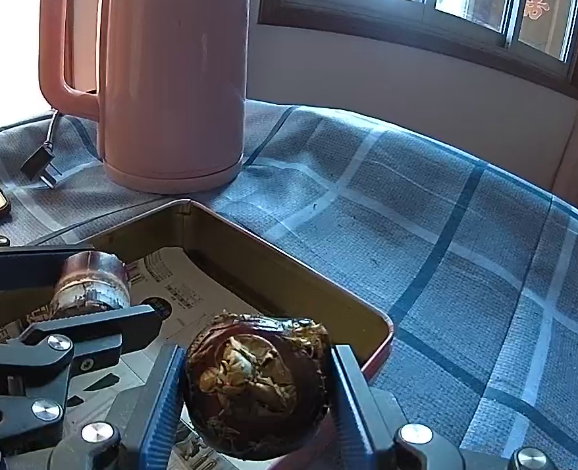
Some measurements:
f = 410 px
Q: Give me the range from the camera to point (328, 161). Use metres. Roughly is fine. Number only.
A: 0.37
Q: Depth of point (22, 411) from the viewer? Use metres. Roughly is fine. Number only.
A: 0.07
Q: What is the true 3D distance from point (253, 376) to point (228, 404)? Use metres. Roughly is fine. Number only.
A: 0.01
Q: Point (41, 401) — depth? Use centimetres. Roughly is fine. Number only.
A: 8
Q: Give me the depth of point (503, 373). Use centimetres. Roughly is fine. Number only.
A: 21
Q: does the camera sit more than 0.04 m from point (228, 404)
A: Yep.
